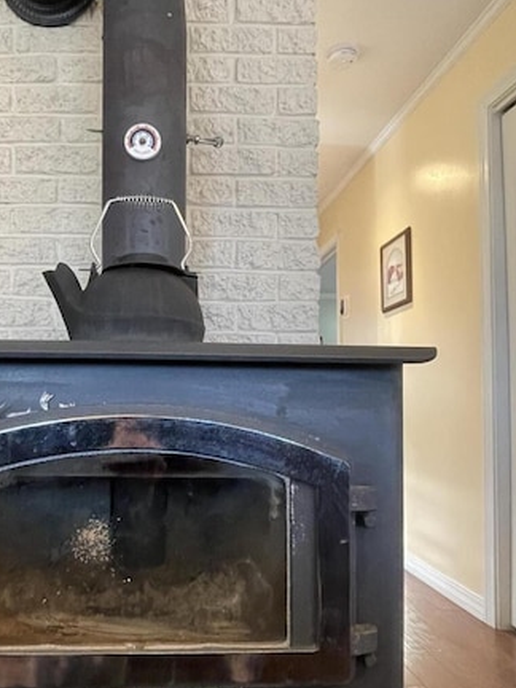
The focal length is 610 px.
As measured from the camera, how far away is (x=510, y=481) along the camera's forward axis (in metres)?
2.62

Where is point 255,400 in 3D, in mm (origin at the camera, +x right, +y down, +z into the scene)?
(-9, 82, 858)

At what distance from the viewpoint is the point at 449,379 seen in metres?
3.00

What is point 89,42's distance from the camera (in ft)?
4.69

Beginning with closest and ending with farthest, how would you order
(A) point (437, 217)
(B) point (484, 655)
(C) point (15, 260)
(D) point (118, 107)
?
(D) point (118, 107)
(C) point (15, 260)
(B) point (484, 655)
(A) point (437, 217)

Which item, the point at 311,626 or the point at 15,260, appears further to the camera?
the point at 15,260

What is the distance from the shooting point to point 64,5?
4.58ft

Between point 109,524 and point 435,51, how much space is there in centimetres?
290

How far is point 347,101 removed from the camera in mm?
3484

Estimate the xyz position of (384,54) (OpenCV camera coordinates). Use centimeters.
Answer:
(56, -134, 308)

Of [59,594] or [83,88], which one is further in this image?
[83,88]

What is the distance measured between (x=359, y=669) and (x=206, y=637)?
212 mm

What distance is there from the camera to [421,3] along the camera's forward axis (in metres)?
2.74

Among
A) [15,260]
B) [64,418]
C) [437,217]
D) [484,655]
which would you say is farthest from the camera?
[437,217]

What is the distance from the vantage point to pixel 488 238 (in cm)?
272

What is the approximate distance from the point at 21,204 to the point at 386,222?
9.36ft

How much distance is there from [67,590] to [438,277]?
104 inches

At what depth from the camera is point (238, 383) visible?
2.80 ft

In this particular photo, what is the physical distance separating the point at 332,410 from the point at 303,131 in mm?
828

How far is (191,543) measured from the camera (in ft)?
3.02

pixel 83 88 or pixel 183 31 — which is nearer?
pixel 183 31

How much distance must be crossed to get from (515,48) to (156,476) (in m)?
2.45

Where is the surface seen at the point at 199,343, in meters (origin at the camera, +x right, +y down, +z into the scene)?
(-0.09, 0.00, 0.84)
